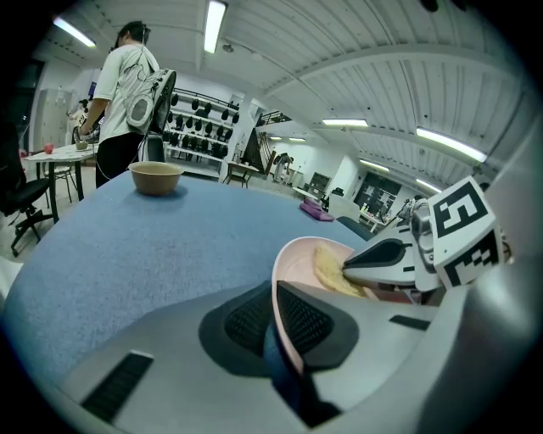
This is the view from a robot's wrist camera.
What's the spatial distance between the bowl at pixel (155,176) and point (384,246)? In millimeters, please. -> About 382 mm, straight-line.
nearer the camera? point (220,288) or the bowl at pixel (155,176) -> Point (220,288), it seems.
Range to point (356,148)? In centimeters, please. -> Estimated at 352 cm.
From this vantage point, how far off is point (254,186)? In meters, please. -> The camera is 3.73 m from point (254,186).
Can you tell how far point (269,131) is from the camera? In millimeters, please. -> It's roughly 4692 mm from the lens.
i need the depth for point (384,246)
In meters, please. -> Depth: 0.14 m.
